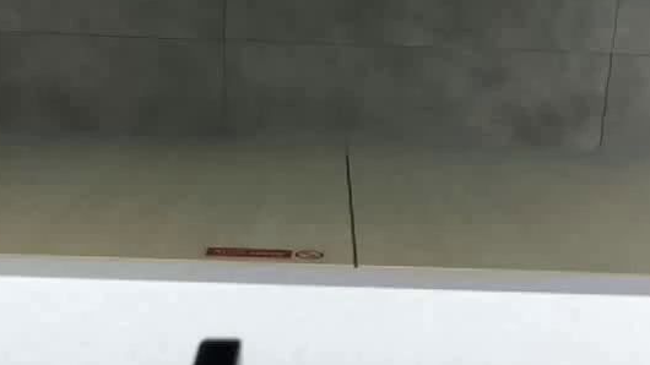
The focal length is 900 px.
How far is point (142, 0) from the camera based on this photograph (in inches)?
55.84

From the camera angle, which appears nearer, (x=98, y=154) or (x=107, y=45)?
(x=98, y=154)

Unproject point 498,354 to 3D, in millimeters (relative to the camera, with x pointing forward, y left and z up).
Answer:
(608, -119, -118)

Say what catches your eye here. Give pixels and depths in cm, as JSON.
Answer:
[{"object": "white counter", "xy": [510, 310], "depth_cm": 60.1}]

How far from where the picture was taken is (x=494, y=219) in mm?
860

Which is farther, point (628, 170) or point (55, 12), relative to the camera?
point (55, 12)

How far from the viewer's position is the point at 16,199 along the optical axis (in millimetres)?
856

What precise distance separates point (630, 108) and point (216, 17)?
67.4cm

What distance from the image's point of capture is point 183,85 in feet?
4.743

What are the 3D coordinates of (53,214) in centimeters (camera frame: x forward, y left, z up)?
(79.3, 24.0, -2.9)

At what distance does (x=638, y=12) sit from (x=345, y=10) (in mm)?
457

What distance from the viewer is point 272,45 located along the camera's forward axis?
1.436 metres

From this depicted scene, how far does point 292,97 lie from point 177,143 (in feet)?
0.815

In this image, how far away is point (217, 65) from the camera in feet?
4.725

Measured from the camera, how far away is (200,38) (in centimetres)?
143.1

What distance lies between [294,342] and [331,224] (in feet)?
0.734

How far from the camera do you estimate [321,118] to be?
1456 mm

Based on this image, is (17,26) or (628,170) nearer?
(628,170)
